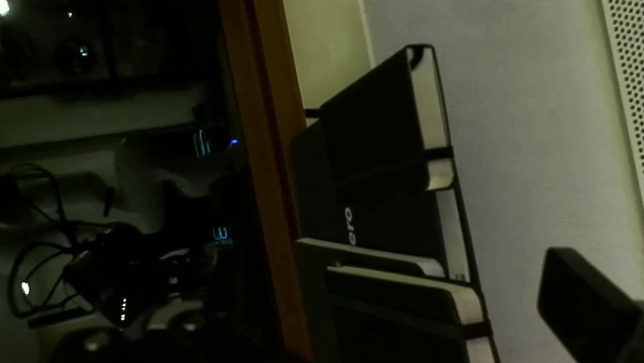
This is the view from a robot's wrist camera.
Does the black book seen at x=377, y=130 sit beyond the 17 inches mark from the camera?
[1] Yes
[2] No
2
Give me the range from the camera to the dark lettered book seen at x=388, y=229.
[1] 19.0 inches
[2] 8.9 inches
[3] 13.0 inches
3
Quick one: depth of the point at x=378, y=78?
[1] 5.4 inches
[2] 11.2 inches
2
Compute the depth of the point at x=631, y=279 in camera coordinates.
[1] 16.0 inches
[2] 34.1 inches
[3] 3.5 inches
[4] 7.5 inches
1
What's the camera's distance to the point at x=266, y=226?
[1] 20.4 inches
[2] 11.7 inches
1
